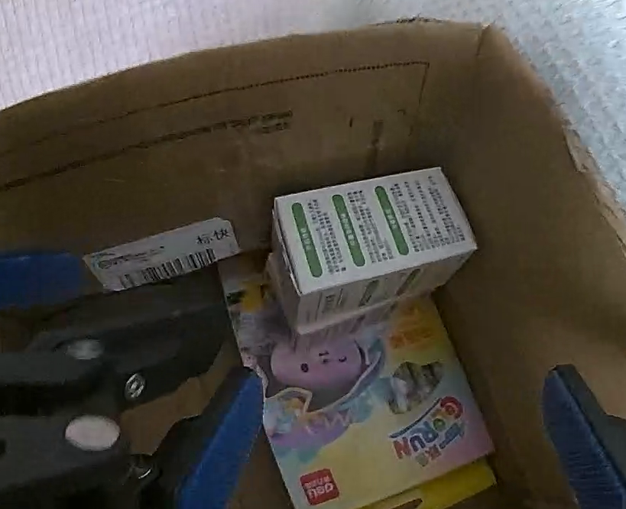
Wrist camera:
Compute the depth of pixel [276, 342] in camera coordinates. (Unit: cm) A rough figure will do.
roughly 27 cm
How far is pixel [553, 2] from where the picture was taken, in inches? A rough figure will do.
roughly 6 in
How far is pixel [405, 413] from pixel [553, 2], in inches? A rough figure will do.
roughly 9 in
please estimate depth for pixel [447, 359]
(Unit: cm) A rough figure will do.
roughly 27 cm
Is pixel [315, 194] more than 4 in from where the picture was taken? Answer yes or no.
yes
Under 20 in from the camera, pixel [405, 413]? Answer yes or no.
yes
